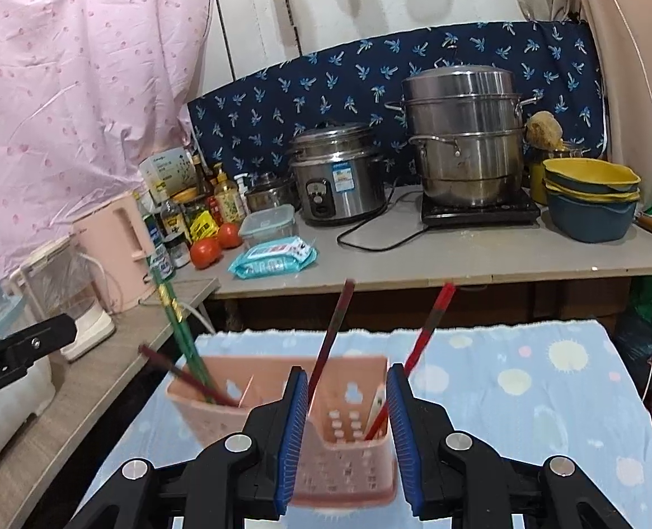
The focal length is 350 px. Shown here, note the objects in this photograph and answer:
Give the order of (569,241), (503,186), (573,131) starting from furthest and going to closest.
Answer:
(573,131), (503,186), (569,241)

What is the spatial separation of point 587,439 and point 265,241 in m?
0.780

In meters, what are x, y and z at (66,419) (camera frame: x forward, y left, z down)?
(0.392, 0.415, 0.231)

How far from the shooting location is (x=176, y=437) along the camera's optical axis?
0.388 metres

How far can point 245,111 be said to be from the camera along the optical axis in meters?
1.158

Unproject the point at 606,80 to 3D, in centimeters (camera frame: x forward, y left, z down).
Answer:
(65.2, -79.9, -56.4)

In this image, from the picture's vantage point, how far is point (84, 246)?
0.640 metres

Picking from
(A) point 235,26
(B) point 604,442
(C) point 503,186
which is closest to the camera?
(B) point 604,442

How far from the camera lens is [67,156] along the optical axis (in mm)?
712

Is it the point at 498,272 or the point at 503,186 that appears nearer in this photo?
the point at 498,272

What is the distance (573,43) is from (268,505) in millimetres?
1239

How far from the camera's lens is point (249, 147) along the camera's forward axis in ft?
4.068

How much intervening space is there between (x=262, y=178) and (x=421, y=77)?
66.0 cm

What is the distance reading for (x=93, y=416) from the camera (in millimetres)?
399

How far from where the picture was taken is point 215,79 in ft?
4.000

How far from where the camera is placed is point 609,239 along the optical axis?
0.555 meters

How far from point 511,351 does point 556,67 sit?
2.977 ft

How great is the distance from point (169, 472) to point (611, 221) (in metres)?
0.782

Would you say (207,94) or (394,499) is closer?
(394,499)

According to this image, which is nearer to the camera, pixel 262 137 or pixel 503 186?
pixel 503 186

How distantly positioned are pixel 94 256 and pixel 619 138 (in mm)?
1420

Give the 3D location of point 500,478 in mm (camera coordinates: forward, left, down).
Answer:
(58, -37, 46)

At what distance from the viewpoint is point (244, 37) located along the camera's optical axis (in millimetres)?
1115
